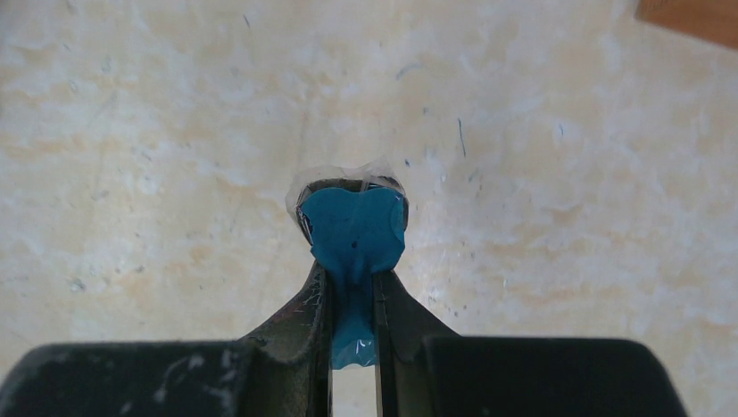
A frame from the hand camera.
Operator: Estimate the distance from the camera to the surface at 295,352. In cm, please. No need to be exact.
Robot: Around 7 cm.
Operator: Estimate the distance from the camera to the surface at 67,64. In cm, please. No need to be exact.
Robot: Around 24 cm.
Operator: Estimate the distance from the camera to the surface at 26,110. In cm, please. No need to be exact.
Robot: Around 24 cm.
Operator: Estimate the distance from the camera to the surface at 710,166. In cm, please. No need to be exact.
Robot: Around 26 cm.
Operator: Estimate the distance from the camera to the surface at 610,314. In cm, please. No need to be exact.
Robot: Around 27 cm.
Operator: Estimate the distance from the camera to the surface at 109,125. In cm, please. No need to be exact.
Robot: Around 24 cm.
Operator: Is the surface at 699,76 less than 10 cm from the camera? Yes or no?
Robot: no
